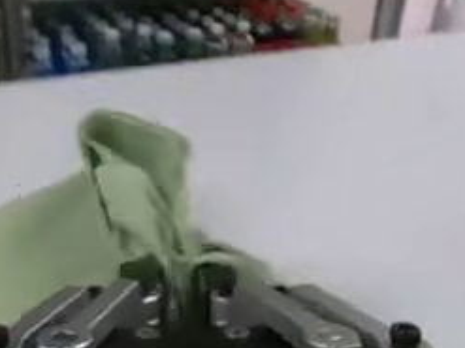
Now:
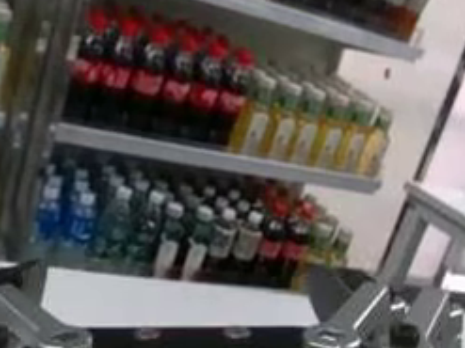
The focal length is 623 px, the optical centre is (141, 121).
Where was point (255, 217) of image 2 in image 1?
[243, 26]
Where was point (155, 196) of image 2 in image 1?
[142, 30]
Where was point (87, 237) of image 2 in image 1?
hidden
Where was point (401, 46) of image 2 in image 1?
out of view
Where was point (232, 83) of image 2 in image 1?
out of view
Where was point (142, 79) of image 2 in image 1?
out of view
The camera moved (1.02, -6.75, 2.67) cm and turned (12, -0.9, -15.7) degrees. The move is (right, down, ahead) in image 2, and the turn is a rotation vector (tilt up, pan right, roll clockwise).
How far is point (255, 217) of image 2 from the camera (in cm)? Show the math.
In image 1: (243, 26)
Lens distortion: small
With the camera's turn undone = (243, 26) rotated by (-12, 0.9, 15.7) degrees = (257, 188)
Shift in y = 188 - 217 = -29 px
Pixels from centre = 188 - 121 = 67 px
Depth = (focal length * move down - pixels from centre * move ahead) / shift = (623 * (-6.75) - 67 * 2.67) / (-29) = (-4205.25 - 178.89) / (-29) = -4384.14 / (-29) = 151.2 cm
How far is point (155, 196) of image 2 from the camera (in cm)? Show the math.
In image 1: (142, 30)
Lens distortion: small
With the camera's turn undone = (142, 30) rotated by (-12, 0.9, 15.7) degrees = (158, 165)
Shift in y = 165 - 196 = -31 px
Pixels from centre = 165 - 121 = 44 px
Depth = (focal length * move down - pixels from centre * move ahead) / shift = (623 * (-6.75) - 44 * 2.67) / (-31) = (-4205.25 - 117.48) / (-31) = -4322.73 / (-31) = 139.4 cm
